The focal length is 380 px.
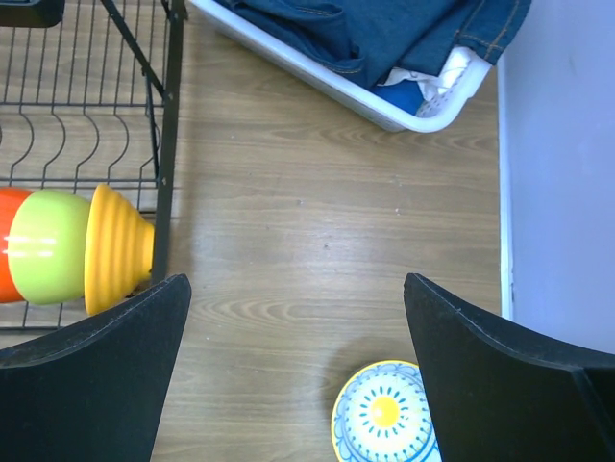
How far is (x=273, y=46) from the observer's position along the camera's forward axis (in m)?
0.362

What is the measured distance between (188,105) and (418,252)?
1.084 feet

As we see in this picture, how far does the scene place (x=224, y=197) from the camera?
0.445 m

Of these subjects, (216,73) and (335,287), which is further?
(216,73)

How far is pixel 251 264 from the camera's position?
0.434m

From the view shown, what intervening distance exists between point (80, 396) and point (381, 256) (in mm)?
387

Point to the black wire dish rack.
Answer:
(170, 145)

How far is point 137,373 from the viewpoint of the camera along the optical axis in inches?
4.12

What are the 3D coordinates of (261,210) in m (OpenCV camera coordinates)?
(-0.057, -0.027, 0.445)

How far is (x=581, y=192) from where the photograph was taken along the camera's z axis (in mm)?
364

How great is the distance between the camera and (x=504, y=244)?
1.487 feet

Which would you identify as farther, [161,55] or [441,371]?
[161,55]

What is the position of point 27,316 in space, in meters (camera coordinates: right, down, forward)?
(-0.312, 0.092, 0.412)

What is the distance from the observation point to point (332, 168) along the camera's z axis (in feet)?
1.502

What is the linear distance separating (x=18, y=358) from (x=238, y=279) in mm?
361

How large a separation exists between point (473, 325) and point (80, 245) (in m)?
0.342

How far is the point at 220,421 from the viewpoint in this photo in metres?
0.405

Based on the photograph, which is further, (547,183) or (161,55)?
(161,55)
